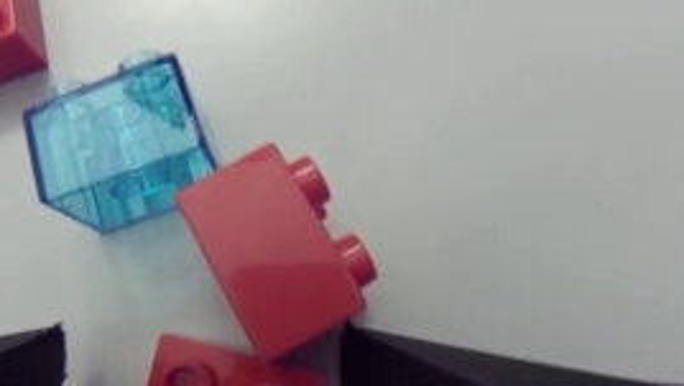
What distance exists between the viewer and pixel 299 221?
0.094 metres

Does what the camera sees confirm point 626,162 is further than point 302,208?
Yes

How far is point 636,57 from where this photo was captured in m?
0.140

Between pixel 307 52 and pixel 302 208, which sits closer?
pixel 302 208

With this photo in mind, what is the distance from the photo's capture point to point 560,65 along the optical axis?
0.138 m

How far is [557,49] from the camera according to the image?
0.455ft

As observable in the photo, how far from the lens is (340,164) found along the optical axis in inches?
5.03

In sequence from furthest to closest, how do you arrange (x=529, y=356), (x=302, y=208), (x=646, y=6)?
1. (x=646, y=6)
2. (x=529, y=356)
3. (x=302, y=208)

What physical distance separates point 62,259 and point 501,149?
4.07 inches

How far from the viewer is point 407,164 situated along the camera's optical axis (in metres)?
0.129

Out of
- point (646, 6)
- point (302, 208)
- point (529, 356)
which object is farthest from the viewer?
point (646, 6)

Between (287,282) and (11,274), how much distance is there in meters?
0.071

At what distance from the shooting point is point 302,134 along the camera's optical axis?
129mm

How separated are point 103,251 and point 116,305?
0.012m

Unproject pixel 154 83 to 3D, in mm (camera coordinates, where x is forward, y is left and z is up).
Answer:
(97, 33, 20)

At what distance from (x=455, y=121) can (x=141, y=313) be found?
82 mm

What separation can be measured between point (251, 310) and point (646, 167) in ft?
0.346

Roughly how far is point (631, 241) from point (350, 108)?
7.6 cm

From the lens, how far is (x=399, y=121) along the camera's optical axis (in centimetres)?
13.1

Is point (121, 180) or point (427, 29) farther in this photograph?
point (427, 29)

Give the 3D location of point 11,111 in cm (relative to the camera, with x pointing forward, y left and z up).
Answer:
(12.5, 8.1, 2.1)

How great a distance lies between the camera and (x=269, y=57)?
132mm

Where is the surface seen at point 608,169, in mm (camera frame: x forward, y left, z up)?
(132, -67, 5)
